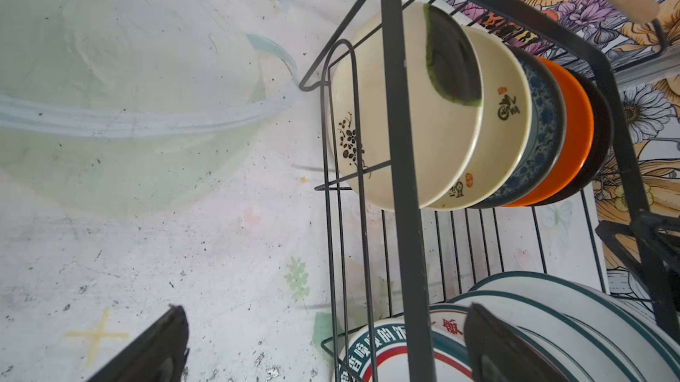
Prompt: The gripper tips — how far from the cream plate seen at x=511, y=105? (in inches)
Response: 7.2

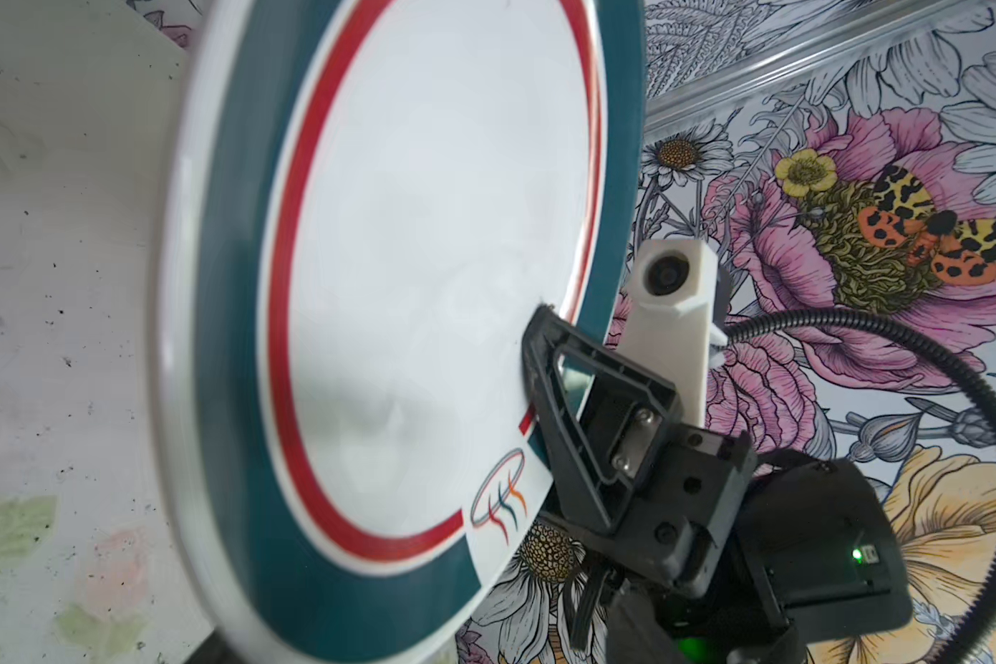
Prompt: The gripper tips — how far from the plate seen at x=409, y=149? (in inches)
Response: 3.5

